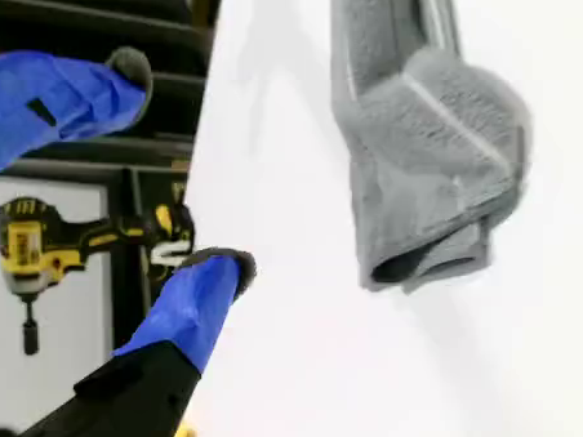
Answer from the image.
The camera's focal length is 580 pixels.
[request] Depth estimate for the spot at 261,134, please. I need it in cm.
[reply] 59.0 cm
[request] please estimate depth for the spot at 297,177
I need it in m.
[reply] 0.488 m
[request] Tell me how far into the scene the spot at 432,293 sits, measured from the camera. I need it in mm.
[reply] 293 mm
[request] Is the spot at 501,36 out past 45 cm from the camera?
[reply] No
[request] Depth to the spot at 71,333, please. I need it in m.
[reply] 2.394 m
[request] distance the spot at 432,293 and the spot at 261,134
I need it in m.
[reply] 0.337 m
